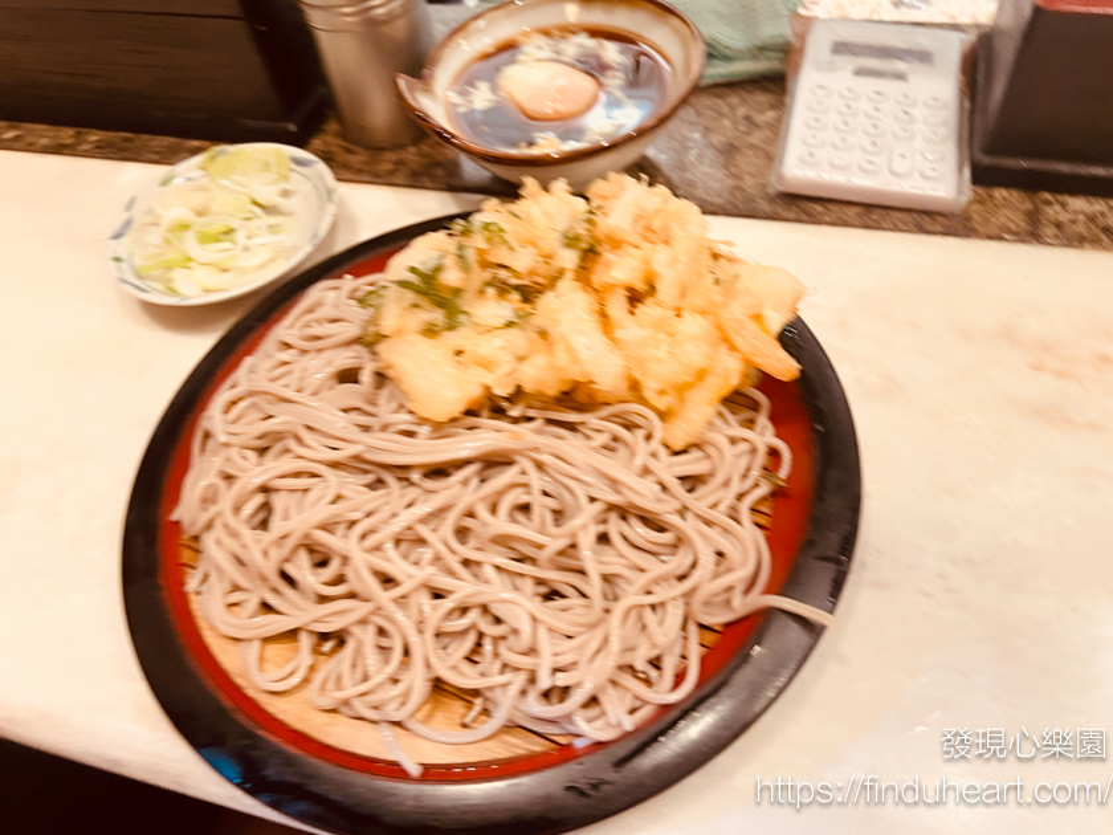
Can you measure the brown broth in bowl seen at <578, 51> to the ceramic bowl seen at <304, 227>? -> 15.5 centimetres
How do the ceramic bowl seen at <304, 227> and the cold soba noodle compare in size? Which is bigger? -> the cold soba noodle
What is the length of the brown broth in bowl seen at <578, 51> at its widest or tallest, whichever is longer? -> 10.4 centimetres
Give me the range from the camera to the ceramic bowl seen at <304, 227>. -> 40.6 centimetres
